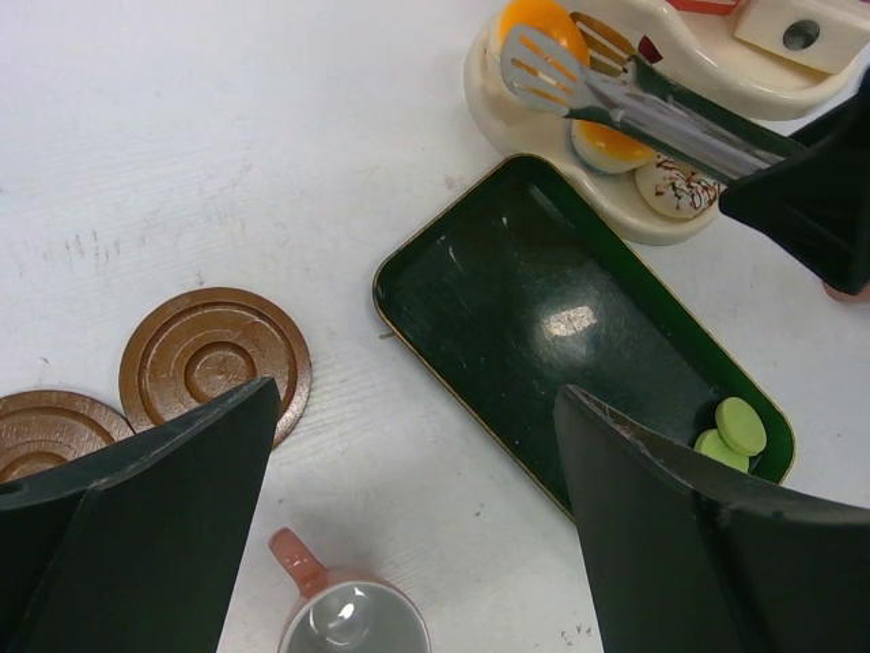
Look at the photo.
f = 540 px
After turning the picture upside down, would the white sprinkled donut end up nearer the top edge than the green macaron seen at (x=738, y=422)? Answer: no
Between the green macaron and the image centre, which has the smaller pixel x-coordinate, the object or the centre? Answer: the centre
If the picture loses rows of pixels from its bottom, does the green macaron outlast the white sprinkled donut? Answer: no
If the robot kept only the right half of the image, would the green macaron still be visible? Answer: yes
